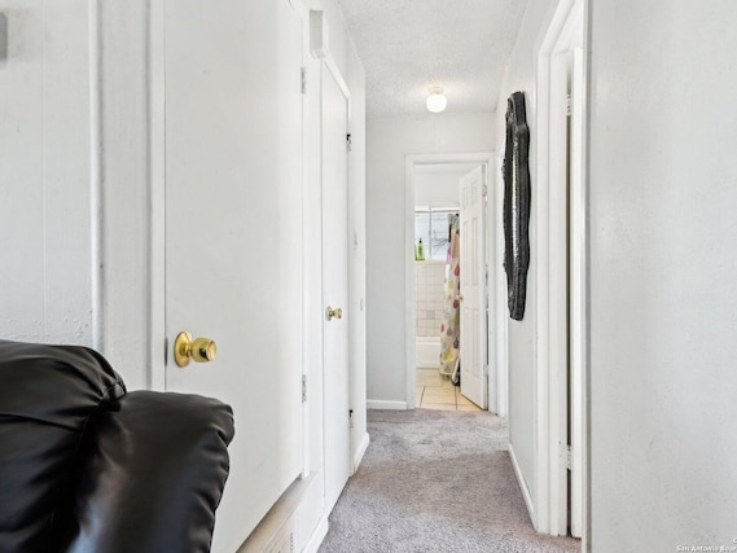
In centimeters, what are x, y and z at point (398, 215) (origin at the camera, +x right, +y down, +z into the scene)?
(26, -53, 407)

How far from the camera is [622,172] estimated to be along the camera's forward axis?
1.08 metres

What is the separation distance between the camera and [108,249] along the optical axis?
769 millimetres

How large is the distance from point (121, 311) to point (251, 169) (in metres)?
0.63

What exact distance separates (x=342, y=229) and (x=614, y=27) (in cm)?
162

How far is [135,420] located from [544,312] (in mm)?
1897

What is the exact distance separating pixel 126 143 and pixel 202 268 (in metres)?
0.32

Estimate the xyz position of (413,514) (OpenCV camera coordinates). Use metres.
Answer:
(0.22, 1.14, 2.23)

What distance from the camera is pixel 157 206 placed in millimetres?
866

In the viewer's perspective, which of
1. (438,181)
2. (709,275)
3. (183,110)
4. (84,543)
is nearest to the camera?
(84,543)

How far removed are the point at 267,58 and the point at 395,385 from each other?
314 cm

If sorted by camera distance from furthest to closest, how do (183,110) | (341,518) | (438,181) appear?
1. (438,181)
2. (341,518)
3. (183,110)

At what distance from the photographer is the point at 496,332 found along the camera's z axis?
3982mm

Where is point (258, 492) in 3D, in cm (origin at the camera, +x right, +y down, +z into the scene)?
(-30, 60, 130)

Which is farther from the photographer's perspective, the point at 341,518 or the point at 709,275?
the point at 341,518

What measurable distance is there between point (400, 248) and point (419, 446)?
1666 mm

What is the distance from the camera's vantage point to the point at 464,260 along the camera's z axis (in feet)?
14.7

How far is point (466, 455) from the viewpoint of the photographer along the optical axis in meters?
3.00

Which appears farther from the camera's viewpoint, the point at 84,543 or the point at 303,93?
the point at 303,93

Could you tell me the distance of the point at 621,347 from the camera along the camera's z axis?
1085mm

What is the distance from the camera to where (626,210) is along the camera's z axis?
1.05 metres

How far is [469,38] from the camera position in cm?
278

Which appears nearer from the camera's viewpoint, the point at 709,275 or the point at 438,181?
the point at 709,275
